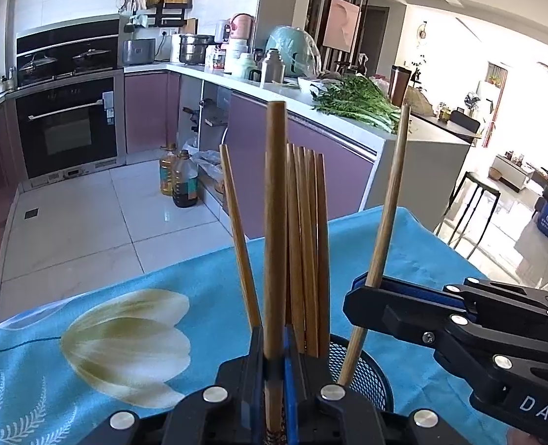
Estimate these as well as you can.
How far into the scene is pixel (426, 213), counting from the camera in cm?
99 cm
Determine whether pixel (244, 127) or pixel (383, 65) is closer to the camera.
pixel (244, 127)
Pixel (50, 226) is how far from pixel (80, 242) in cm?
30 cm
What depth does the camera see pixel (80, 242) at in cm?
134 cm
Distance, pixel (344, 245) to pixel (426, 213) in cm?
75 cm
